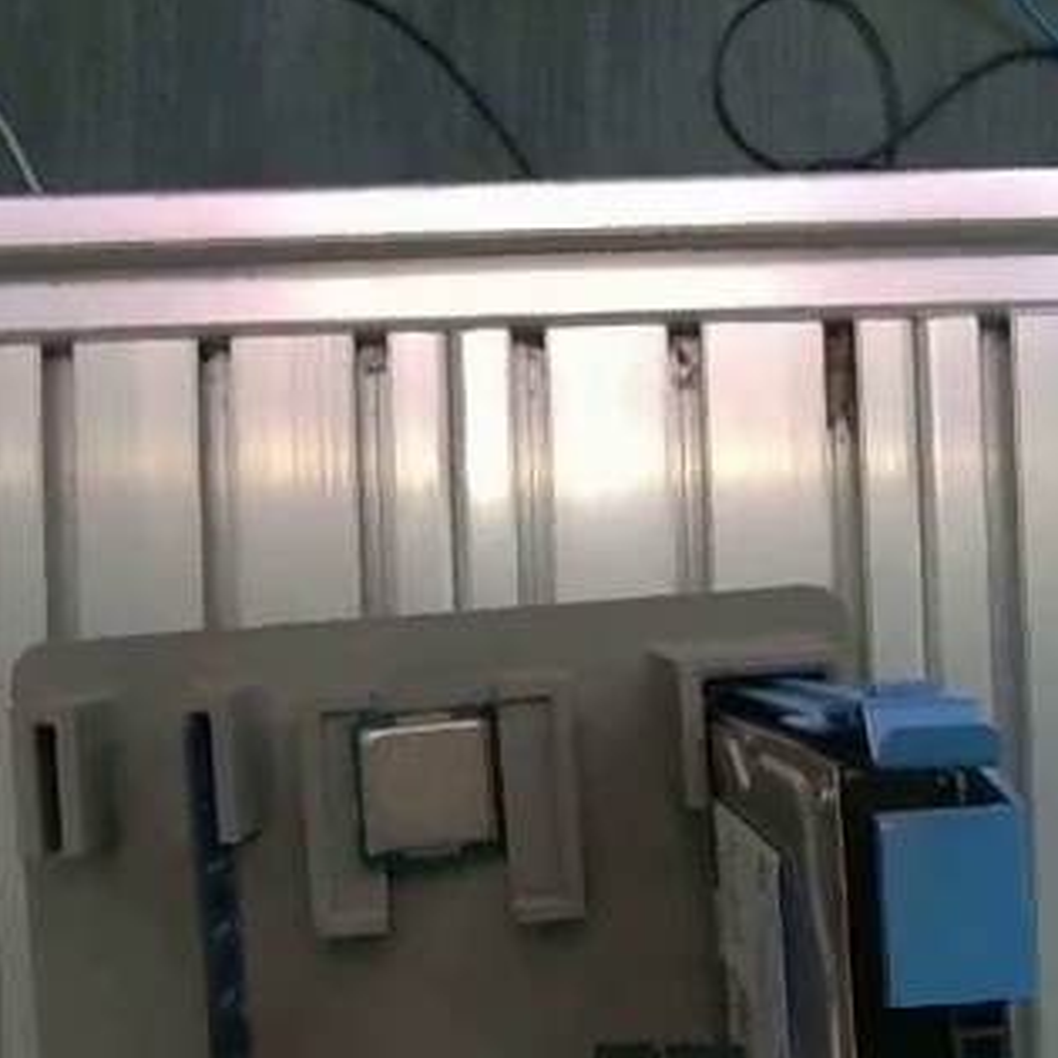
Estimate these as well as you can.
1. 0.63 inches of clearance, enough for the chip at [424, 780]? (Y/N)
N
2. Is the blue block at [948, 898] farther from the camera than the chip at [424, 780], or is it the other way around?
the chip
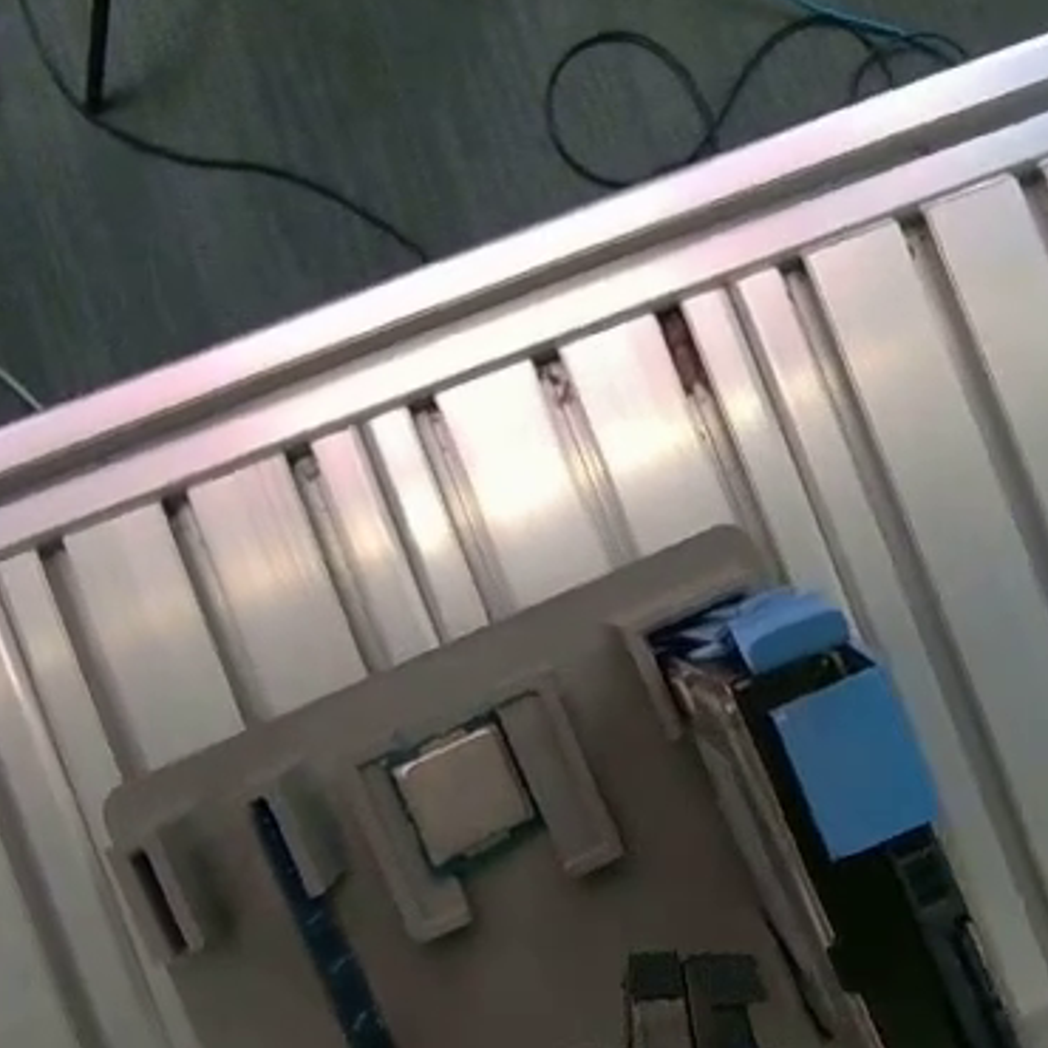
3. 2 inches of clearance, enough for the small square processor chip at [465, 794]? (Y/N)
Y
4. Is the disk at [805, 732] farther from the camera than the small square processor chip at [465, 794], or is it the other way around?
the small square processor chip
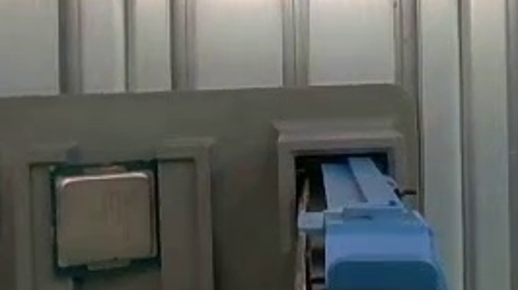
5. 0.51 inches of clearance, enough for the small square silver processor chip at [106, 217]? (Y/N)
N
